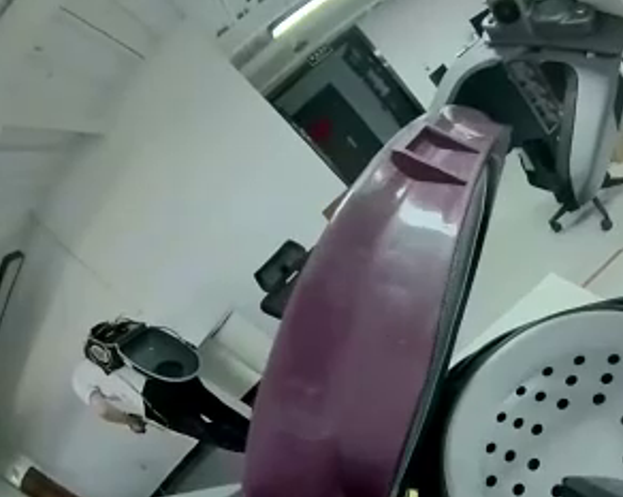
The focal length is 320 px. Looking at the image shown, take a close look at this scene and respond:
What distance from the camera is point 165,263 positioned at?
2689 millimetres

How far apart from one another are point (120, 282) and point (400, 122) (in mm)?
4485

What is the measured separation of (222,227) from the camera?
266.6 cm

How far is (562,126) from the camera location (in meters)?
0.133

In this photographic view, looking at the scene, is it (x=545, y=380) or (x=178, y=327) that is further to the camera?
(x=178, y=327)

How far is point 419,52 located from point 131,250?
4468 mm

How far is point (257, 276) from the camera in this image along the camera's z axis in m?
1.939

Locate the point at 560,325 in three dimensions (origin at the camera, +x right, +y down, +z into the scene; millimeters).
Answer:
(233, 65, 238)

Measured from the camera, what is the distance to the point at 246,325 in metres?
2.499

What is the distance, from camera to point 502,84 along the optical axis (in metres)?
0.199

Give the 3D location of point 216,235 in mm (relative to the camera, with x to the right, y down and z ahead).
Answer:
(-752, -112, 2673)

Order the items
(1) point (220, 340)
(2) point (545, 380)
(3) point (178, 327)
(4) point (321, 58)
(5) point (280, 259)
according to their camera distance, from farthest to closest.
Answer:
(4) point (321, 58)
(3) point (178, 327)
(1) point (220, 340)
(5) point (280, 259)
(2) point (545, 380)

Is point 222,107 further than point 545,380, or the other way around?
point 222,107

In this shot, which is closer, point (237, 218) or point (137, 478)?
point (237, 218)

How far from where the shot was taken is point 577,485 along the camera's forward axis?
4.7 cm

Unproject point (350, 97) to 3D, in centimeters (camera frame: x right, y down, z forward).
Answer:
(52.0, -239.0, 504.7)

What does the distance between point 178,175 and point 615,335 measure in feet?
9.184

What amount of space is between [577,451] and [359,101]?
217.49 inches

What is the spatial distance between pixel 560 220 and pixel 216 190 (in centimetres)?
251.5

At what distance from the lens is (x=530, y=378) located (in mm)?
256

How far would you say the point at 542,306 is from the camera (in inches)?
19.70

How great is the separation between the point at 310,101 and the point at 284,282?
3.922m

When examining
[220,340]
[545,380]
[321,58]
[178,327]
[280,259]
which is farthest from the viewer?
[321,58]
